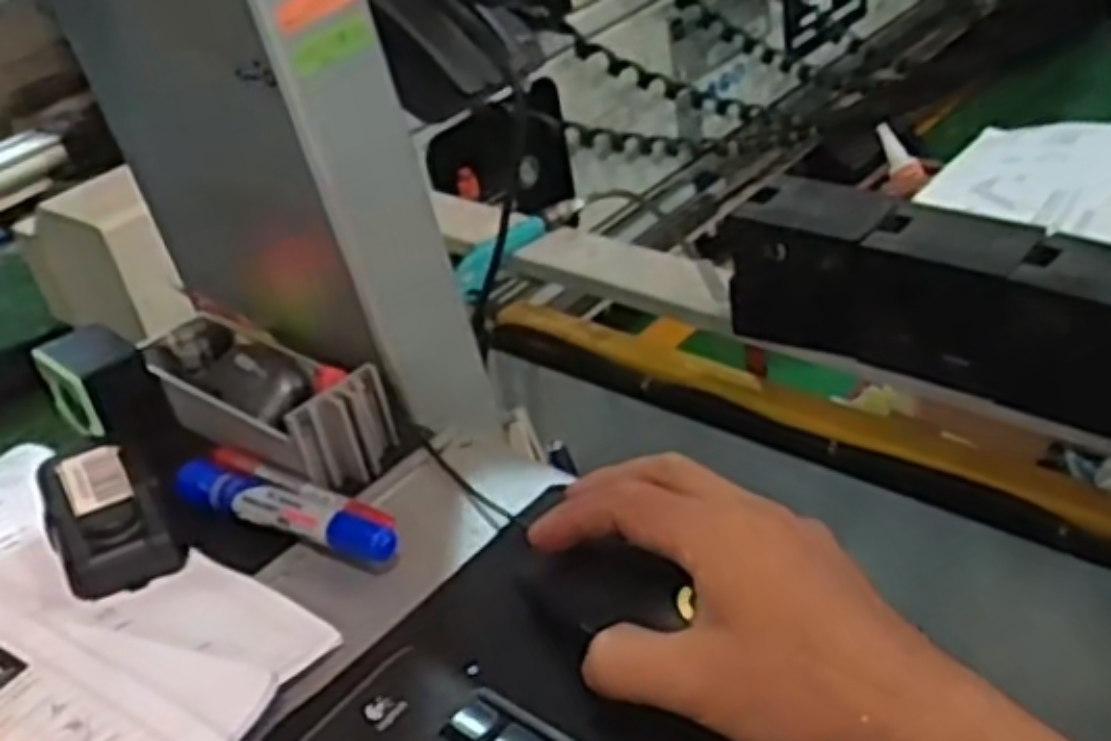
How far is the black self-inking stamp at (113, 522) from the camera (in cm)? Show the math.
Endpoints: (77, 452), (137, 589)
Real size ≈ 6.8 cm
Size in the image = sqrt((137 - 77)^2 + (589 - 452)^2) = 150 px
Focal length ≈ 1190 px
Distance from the camera = focal length * real size / size in the image = 1190 * 6.8 / 150 = 53.9 cm
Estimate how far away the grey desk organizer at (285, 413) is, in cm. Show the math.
Endpoints: (144, 360), (400, 441)
Real size ≈ 13.7 cm
Size in the image = sqrt((400 - 144)^2 + (441 - 360)^2) = 269 px
Distance from the camera = focal length * real size / size in the image = 1190 * 13.7 / 269 = 60.6 cm
